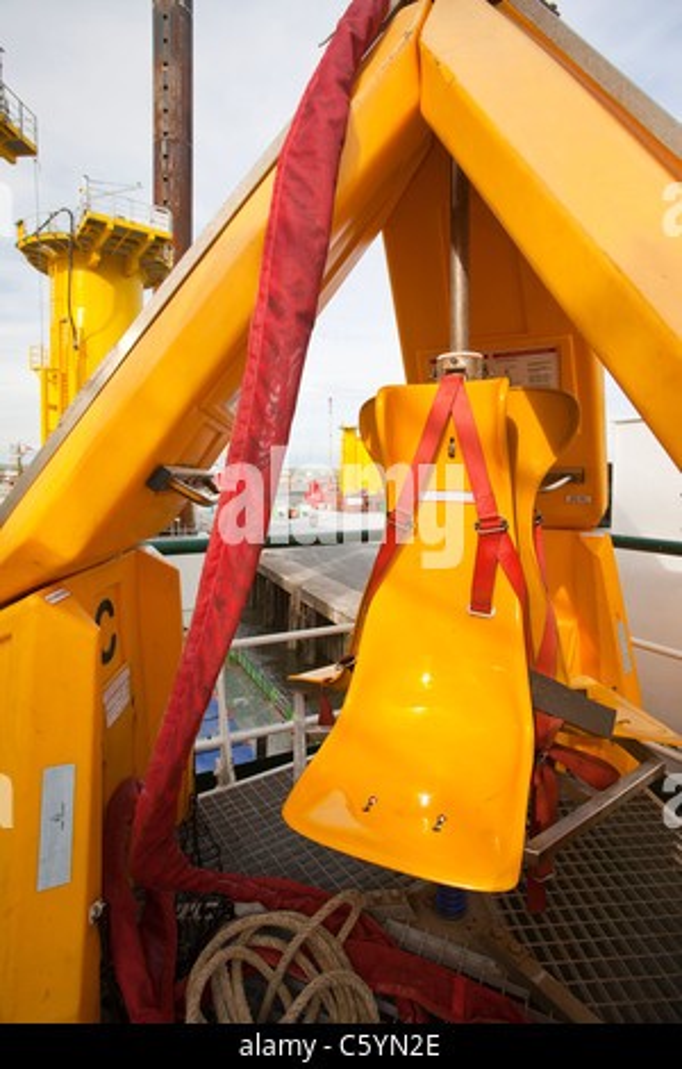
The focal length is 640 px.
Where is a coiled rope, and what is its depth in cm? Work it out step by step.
Position in the image: (296, 958)
Edge pixels: (189, 976), (351, 965)
Apparent size = √((351 - 189)² + (976 - 965)²) = 162 px
True size ≈ 32.4 cm
Distance = focal length × true size / apparent size = 640 × 32.4 / 162 = 128.0 cm
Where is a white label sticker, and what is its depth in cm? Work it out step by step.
Position in the image: (55, 826)
Edge pixels: (48, 890), (60, 765)
Apparent size = √((60 - 48)² + (890 - 765)²) = 126 px
True size ≈ 22.0 cm
Distance = focal length × true size / apparent size = 640 × 22.0 / 126 = 111.7 cm
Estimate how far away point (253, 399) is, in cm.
97.5
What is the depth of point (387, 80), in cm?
110.3
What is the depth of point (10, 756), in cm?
111.2
